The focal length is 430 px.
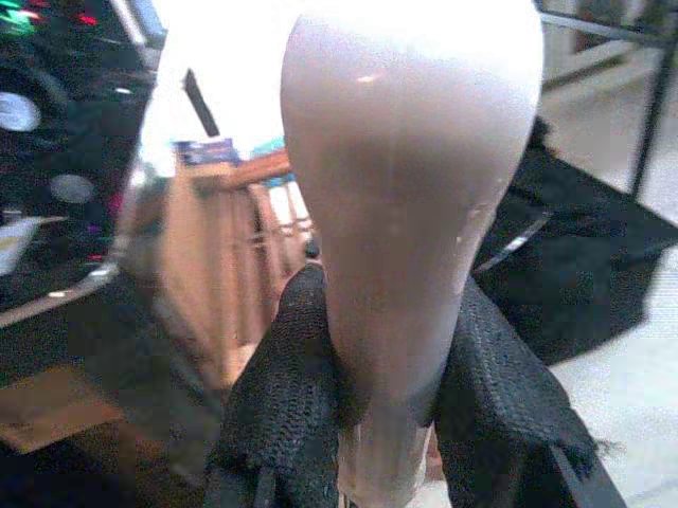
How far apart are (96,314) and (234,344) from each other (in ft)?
0.792

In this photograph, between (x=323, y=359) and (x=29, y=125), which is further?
(x=29, y=125)

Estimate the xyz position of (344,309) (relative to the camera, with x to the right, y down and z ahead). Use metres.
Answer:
(0.000, 0.008, 0.060)

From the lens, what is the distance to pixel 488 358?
0.203 feet

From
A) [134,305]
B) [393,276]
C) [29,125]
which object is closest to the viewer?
[393,276]

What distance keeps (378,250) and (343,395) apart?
1.24 inches

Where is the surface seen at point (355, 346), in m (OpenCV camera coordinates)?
(0.002, 0.014, 0.064)

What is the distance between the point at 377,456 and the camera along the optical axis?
0.085 meters

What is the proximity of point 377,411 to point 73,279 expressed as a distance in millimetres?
343

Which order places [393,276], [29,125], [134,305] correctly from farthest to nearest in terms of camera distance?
[29,125] > [134,305] > [393,276]

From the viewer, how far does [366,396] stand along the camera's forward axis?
7.0cm

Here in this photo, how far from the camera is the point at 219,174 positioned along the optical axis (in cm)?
99.8

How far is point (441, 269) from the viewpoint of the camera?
5.5 cm

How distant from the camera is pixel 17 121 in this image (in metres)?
0.590

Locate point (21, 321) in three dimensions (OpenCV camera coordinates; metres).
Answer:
(-0.239, 0.051, 0.319)

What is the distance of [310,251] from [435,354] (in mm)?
595

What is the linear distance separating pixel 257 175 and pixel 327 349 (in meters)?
0.869

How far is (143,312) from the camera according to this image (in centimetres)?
38.2

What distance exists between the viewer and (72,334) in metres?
0.345

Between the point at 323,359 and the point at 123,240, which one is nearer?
the point at 323,359

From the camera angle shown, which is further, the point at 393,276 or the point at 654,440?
the point at 654,440

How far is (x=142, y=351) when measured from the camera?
39.7 cm
